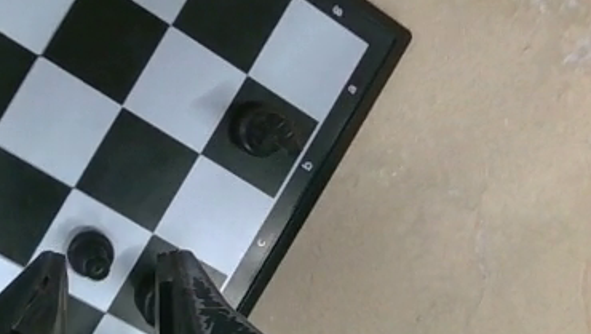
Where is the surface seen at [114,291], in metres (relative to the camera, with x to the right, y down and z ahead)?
(-0.062, 0.043, 0.228)

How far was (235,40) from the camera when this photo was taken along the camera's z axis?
0.234 meters

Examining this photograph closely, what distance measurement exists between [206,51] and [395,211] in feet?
0.340

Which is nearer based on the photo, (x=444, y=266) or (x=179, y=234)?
(x=179, y=234)

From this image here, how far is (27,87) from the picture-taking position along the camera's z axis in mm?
209

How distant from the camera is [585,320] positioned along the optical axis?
0.327 m

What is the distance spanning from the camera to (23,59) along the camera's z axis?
0.207 meters

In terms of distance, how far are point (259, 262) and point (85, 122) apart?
0.080 metres

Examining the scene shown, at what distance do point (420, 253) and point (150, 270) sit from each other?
11.5 centimetres

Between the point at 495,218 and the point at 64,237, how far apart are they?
0.177 meters

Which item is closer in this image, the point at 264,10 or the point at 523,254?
the point at 264,10

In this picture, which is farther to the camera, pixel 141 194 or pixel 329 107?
pixel 329 107

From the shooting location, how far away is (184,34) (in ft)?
0.744

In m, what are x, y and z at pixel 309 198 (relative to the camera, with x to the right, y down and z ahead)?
(0.004, 0.011, 0.252)

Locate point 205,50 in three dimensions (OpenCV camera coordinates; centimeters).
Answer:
(-3.1, -3.9, 23.0)

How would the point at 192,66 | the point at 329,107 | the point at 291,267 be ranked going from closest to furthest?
the point at 192,66, the point at 329,107, the point at 291,267

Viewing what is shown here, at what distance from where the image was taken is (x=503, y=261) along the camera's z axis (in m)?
0.307

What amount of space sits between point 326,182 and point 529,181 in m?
0.099

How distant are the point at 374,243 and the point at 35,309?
19.7 centimetres

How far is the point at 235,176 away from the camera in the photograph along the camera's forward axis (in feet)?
0.787

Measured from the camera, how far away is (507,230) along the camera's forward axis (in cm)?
30.6

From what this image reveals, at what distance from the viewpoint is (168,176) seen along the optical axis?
0.231 m

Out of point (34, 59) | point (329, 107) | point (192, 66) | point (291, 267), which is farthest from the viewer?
point (291, 267)
